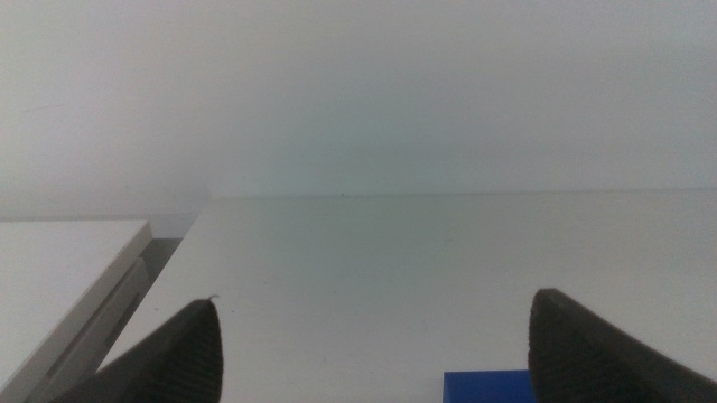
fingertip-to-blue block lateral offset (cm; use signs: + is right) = 7.9
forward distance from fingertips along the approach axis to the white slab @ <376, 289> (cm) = 31.0
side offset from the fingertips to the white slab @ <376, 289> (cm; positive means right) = 1.4
